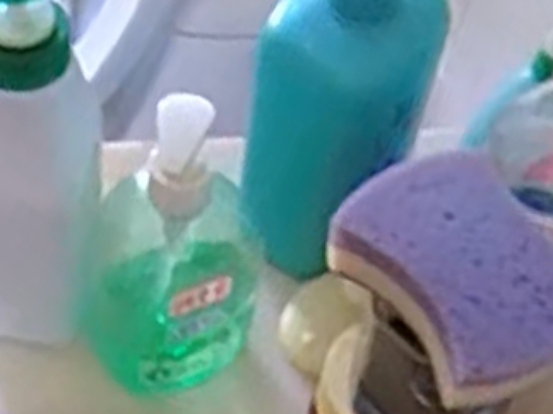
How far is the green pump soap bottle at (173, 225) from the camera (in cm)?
56.2
